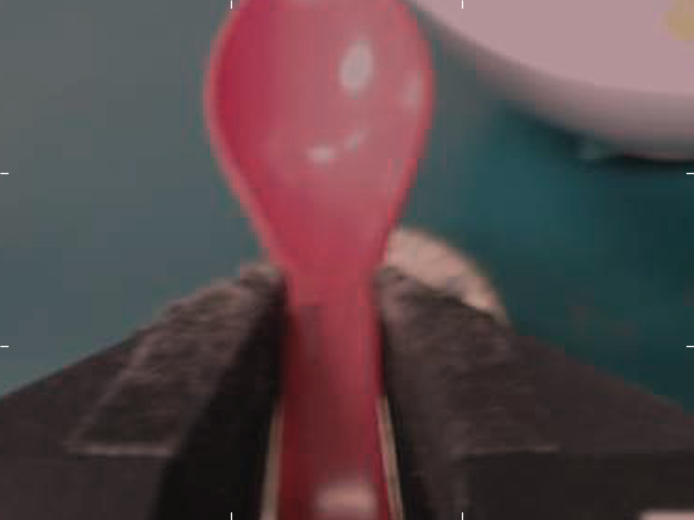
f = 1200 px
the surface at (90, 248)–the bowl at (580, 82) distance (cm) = 13.9
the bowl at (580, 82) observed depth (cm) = 23.5
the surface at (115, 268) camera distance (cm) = 30.6
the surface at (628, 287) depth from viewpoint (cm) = 28.0
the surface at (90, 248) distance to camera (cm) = 31.1
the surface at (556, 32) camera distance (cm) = 31.6
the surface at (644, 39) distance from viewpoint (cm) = 31.4
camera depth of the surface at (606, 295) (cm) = 27.9
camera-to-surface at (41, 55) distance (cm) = 36.0
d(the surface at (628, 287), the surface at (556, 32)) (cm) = 7.6
